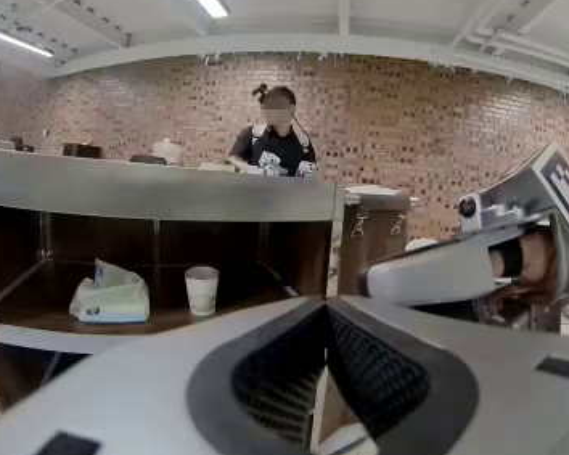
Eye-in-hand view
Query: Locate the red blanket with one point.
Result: not in frame
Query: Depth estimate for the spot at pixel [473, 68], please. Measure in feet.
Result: 5.3
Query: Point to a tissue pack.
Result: [110, 296]
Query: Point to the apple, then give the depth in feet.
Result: no apple in view
